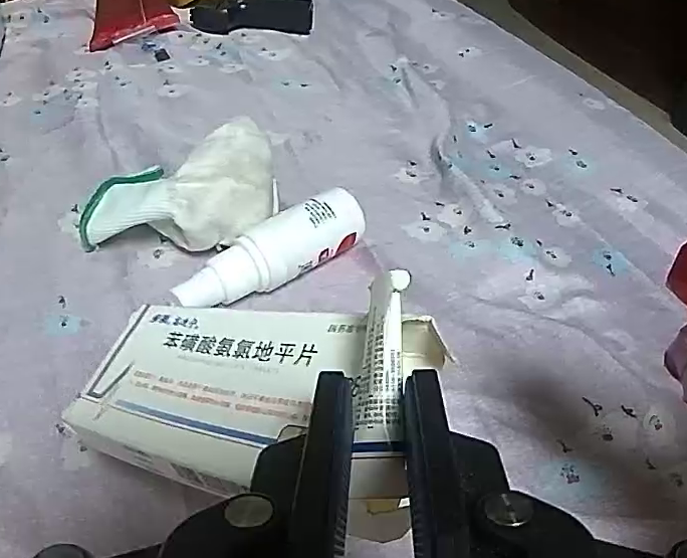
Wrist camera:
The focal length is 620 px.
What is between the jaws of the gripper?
A small white tube with printed text is between the jaws.
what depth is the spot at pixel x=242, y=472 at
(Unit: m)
0.140 m
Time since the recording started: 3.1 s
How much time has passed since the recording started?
3.1 s
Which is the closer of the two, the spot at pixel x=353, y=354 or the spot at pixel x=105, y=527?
the spot at pixel x=353, y=354
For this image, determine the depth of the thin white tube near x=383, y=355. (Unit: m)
0.129 m
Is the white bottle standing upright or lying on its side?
Lying on its side
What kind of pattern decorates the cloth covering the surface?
Floral
